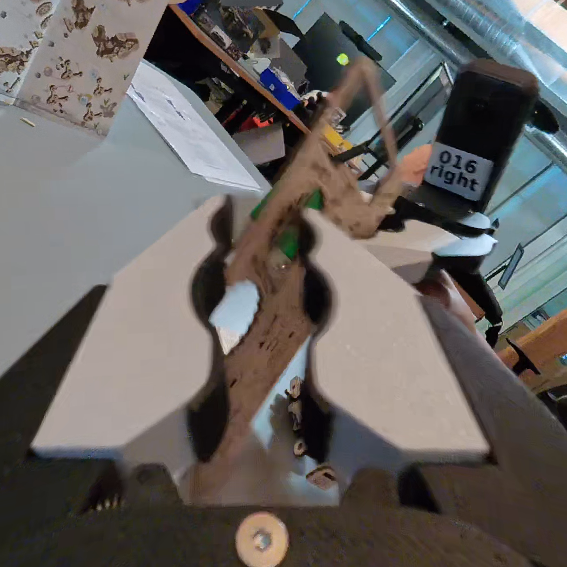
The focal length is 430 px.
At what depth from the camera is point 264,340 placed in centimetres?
17.5

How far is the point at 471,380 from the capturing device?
0.253ft

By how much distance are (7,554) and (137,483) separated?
16mm

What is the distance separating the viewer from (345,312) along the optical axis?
0.295 ft

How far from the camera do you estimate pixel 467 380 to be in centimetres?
7.7

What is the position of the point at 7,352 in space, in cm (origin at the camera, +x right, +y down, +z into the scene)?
(-11.6, 2.8, 18.2)

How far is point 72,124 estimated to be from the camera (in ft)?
1.144

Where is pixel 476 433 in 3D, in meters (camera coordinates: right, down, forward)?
(0.029, 0.022, 0.070)

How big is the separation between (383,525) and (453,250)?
18.0 centimetres

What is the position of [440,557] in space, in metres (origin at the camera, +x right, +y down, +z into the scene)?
(0.018, 0.030, 0.053)

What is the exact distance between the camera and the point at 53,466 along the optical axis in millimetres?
63

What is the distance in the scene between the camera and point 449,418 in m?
0.071

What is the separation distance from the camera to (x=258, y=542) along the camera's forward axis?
5.5 cm

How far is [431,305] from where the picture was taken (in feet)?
0.304
